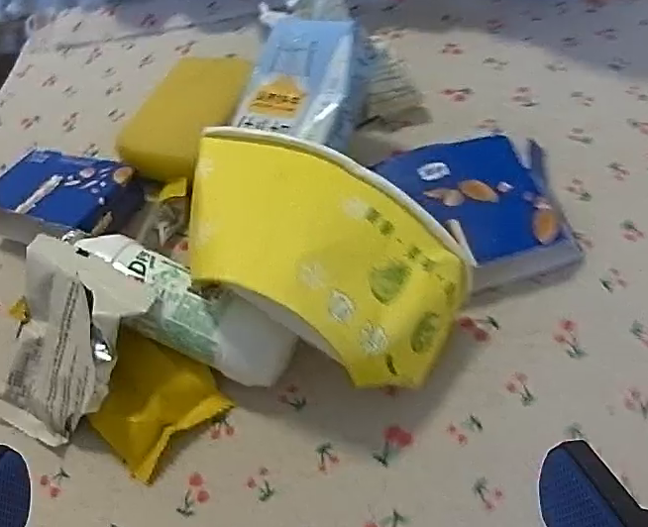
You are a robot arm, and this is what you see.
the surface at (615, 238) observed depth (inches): 11
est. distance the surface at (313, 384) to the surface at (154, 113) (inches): 7
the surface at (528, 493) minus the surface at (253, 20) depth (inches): -8
